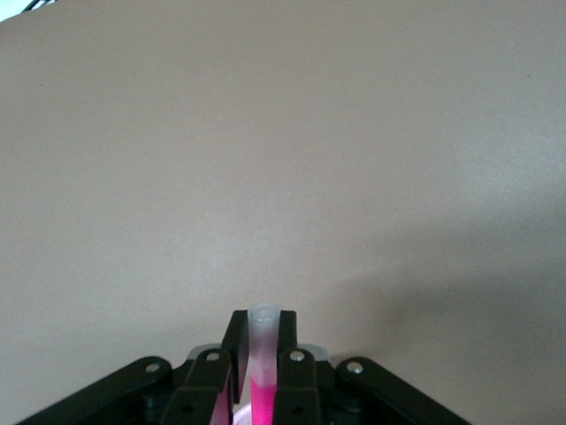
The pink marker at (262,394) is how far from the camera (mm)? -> I'd estimate 162 mm.
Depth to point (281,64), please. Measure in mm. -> It's roughly 336 mm from the lens.
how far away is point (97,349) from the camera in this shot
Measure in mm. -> 351 mm from the camera.
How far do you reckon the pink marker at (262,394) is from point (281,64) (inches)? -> About 11.5 in apart.
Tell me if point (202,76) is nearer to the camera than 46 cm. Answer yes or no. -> Yes
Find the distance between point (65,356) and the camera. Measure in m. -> That's 0.356 m.
